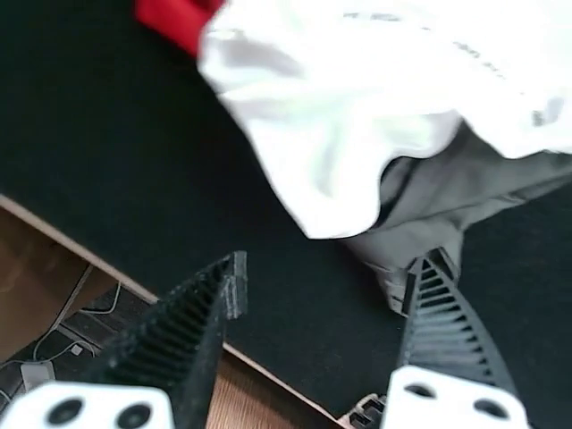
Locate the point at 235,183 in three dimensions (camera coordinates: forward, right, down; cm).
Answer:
(25.3, -2.6, -1.6)

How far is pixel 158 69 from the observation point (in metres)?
0.243

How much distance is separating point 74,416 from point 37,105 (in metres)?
0.244

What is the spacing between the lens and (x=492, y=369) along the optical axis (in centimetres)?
8.3

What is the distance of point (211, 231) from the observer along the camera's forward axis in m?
0.262

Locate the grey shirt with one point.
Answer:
[447, 206]

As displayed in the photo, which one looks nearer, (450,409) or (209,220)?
(450,409)

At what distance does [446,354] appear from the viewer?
0.288 ft

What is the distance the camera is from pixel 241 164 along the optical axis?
0.249m

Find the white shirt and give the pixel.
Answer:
(358, 98)

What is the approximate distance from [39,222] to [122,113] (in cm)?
9.9

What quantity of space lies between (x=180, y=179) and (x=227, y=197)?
0.032 metres

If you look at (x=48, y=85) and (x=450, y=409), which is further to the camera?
(x=48, y=85)

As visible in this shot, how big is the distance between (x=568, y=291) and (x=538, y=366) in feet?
0.161

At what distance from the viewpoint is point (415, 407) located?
7.2 centimetres

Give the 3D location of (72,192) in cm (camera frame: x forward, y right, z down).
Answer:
(27.0, -13.5, -1.1)

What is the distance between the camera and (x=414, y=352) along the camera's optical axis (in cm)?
8.9

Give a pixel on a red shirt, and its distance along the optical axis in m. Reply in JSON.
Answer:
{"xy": [175, 21], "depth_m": 0.218}

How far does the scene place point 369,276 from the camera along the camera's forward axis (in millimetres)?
257
